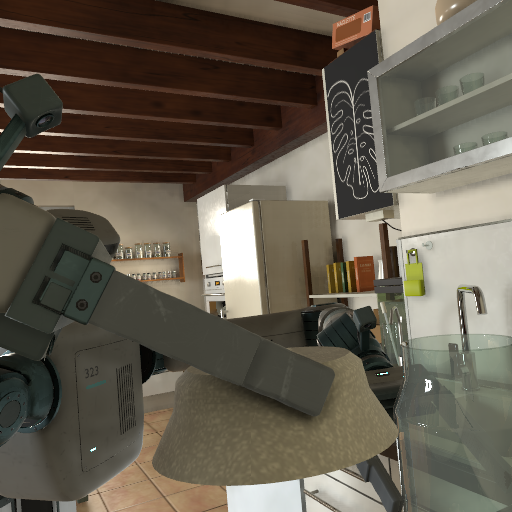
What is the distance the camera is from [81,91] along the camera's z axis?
3.148m

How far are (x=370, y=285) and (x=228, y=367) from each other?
303.7 cm

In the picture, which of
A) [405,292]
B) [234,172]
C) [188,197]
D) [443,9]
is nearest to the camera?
[443,9]

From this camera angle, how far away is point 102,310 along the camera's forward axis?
0.675 ft

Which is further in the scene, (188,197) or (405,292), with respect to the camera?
(188,197)

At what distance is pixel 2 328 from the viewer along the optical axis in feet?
0.787

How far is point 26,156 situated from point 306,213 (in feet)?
8.725

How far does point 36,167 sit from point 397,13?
363.3 cm

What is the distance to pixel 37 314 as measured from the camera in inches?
7.87

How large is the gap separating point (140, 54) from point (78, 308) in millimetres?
2975

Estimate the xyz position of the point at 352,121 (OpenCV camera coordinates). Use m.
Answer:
(0.415, -0.579, 2.049)

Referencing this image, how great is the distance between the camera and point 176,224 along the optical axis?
595.8cm

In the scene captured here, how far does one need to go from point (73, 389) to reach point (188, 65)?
102.52 inches

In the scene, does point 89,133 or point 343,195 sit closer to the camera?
point 343,195

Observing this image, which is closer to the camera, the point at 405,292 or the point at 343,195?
the point at 405,292

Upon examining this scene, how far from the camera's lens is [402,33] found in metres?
1.802

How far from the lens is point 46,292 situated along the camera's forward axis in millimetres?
201

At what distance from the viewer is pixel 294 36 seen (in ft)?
9.084

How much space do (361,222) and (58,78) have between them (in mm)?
2103

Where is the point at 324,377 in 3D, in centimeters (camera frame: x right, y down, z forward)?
(3.4, 6.0, 23.4)

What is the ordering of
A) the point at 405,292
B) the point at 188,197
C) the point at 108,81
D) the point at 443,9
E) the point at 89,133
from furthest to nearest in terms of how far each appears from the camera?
the point at 188,197 > the point at 89,133 > the point at 108,81 > the point at 405,292 > the point at 443,9

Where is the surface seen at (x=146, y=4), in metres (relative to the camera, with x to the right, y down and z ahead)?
(-0.543, -1.248, 2.362)

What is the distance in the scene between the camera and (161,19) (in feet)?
7.848
